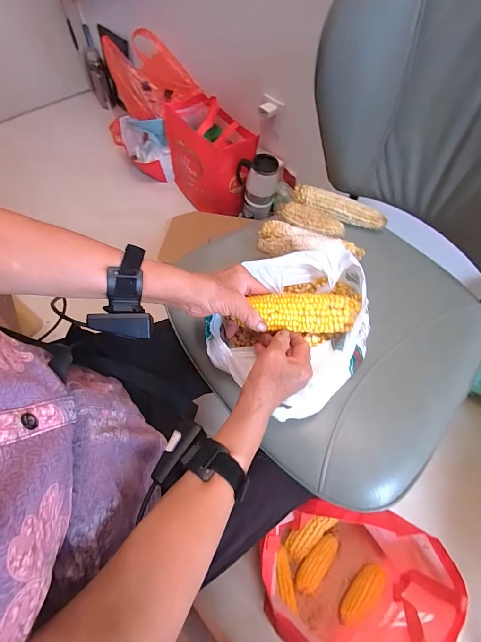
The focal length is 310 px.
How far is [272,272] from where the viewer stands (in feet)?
1.481

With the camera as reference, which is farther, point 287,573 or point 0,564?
point 287,573

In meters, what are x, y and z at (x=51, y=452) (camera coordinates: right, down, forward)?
(-0.126, 0.087, 0.206)

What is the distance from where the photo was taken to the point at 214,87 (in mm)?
1281

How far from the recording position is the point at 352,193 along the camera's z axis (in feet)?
1.998

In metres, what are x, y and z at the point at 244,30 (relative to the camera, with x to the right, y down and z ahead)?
(0.015, -0.944, 1.009)

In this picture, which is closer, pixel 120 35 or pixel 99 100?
pixel 120 35

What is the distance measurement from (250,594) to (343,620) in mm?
189

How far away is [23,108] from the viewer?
1.430 metres

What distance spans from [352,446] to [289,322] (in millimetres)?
179

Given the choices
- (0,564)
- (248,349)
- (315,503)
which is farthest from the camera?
(315,503)

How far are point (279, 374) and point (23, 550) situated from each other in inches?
9.68

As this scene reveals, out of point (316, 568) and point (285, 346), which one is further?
point (316, 568)

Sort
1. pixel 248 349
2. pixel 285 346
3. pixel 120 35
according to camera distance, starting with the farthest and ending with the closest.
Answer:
pixel 120 35 > pixel 248 349 > pixel 285 346

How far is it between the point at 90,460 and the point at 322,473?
276 millimetres

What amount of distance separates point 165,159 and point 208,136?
0.291 meters

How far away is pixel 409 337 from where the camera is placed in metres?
0.473

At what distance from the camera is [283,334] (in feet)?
1.293

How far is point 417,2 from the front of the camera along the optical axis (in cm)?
39.4

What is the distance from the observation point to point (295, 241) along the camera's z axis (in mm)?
486

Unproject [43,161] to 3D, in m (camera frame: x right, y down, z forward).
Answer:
(-0.872, -0.705, 1.370)

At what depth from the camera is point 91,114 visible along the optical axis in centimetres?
150.4

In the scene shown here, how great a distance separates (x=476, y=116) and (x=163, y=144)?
3.441 ft
